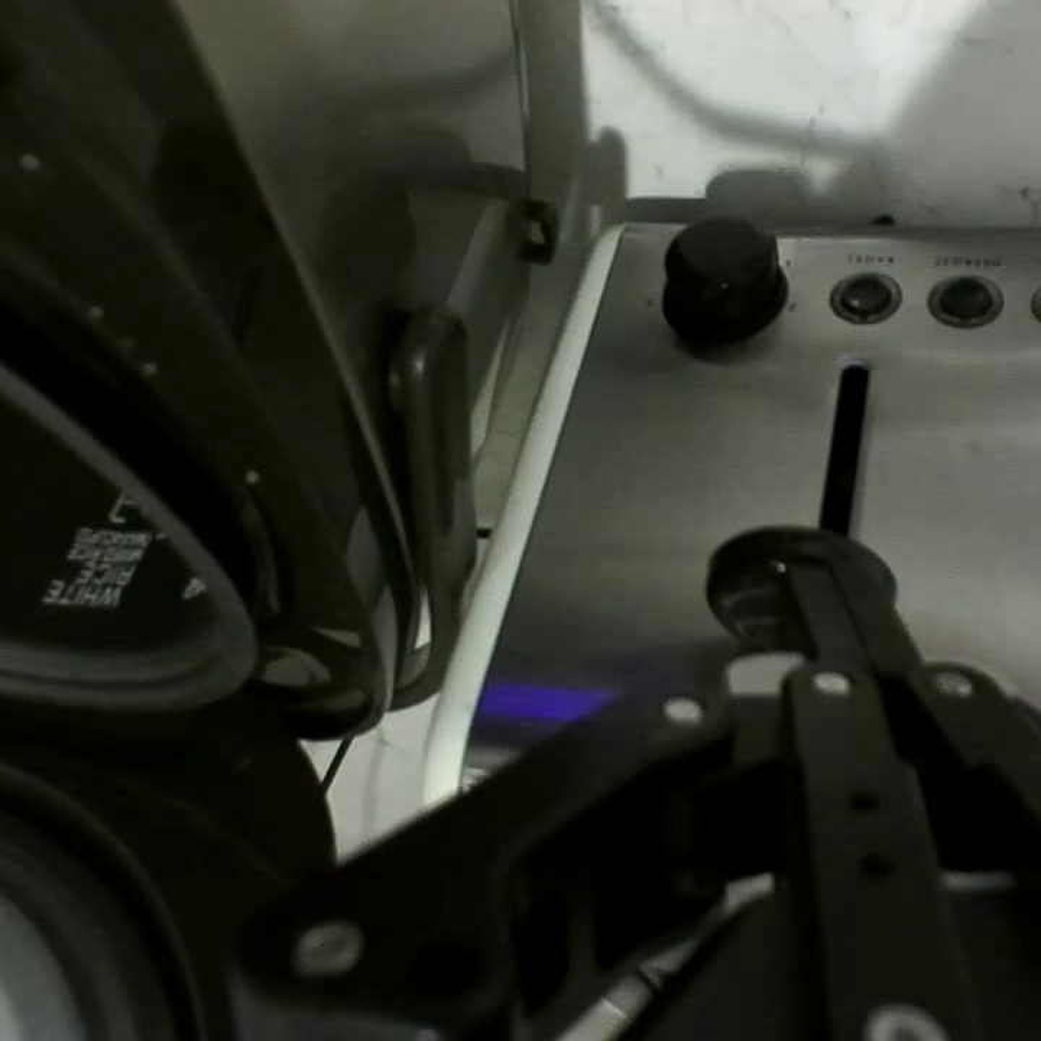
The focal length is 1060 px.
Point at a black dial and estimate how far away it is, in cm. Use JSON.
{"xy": [725, 282], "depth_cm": 24.3}
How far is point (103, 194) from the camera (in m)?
0.116
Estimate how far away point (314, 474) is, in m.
0.162
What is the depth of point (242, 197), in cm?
12.8
